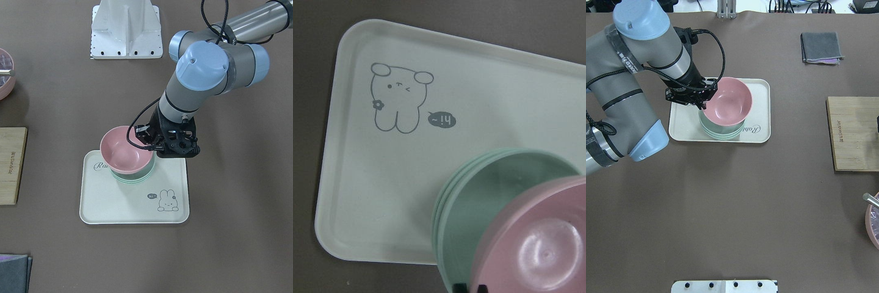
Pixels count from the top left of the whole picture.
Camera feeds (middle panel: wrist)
Prompt: i need the depth for the surface at (326, 63)
Report lengths in millimetres. No need to be exact. Write numbers in words.
Response: two hundred sixty-five millimetres

Prompt: i need the depth for the pink bowl seen at (559, 243)
Report lengths in millimetres. No need to be exact. Write numbers in words.
Response: two hundred four millimetres

Prompt: i need the depth for the surface at (337, 35)
Report lengths in millimetres. No need to be exact. Write numbers in words.
Response: two hundred sixty-six millimetres

Prompt: i need the depth for the green bowls seen at (499, 189)
Report lengths in millimetres. No need to be exact. Write numbers in words.
Response: two hundred fifty-seven millimetres

